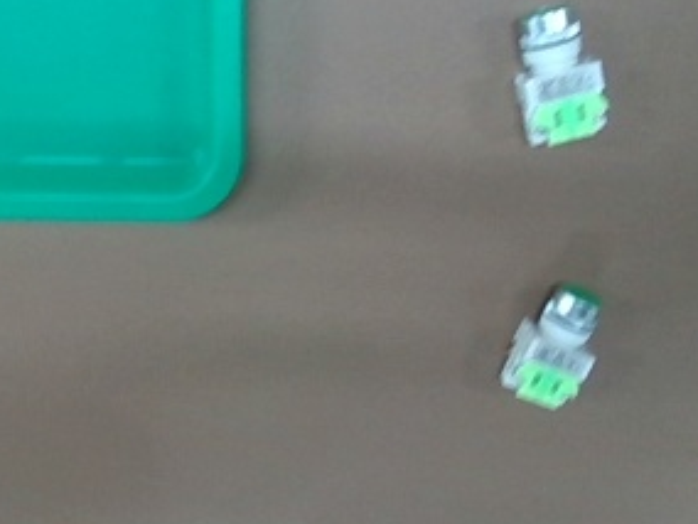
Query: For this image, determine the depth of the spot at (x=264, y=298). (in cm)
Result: around 53.4 cm
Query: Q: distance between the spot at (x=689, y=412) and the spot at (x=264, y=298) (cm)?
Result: around 25.6 cm
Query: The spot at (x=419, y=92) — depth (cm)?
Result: around 50.2 cm
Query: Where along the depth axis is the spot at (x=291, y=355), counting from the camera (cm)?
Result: around 54.6 cm
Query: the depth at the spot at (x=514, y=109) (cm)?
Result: around 50.8 cm
